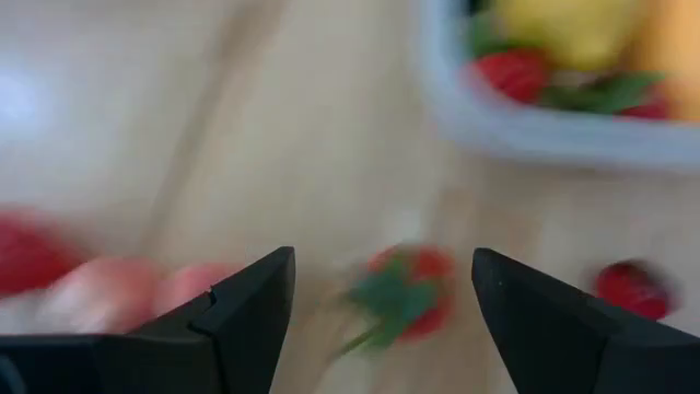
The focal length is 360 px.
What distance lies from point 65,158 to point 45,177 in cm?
1.1

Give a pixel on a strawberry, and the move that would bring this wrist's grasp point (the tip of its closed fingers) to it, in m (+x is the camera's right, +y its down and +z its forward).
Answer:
(408, 290), offset (0.007, 0.009, 0.002)

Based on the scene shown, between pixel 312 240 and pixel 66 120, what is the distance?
0.382ft

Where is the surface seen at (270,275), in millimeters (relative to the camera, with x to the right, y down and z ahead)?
(-19, 17, 83)

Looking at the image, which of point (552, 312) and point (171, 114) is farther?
point (171, 114)

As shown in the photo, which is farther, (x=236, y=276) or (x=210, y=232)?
(x=210, y=232)

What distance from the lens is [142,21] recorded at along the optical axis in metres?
0.16

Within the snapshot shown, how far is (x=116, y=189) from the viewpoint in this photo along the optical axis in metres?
0.14

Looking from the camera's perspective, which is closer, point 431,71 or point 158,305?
point 158,305

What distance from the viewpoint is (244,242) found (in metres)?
0.14

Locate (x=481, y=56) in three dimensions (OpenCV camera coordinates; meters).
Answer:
(0.050, -0.056, 0.137)

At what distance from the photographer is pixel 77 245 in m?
0.14

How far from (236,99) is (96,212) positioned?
74 millimetres

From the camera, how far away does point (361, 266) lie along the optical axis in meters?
0.14

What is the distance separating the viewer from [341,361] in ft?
0.45

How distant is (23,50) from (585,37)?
8.97 inches

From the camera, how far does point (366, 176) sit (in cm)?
14.9

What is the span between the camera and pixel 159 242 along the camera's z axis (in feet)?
0.47
